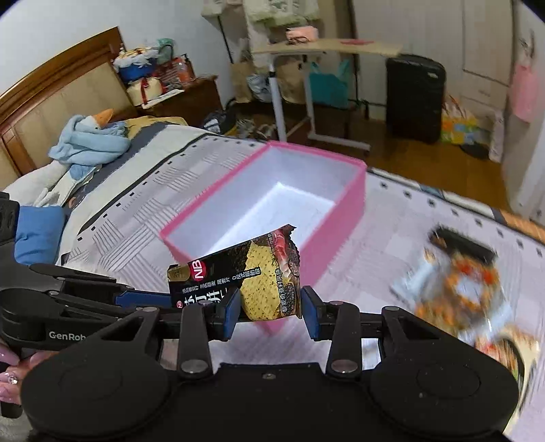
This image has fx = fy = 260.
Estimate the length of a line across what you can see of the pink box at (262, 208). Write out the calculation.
True span ≈ 26.7 cm
Endpoints: (199, 196), (355, 226)
Apparent span = √((355 - 199)² + (226 - 196)²) = 159 px
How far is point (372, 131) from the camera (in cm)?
146.6
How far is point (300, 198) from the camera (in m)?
0.519
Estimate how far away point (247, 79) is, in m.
1.546
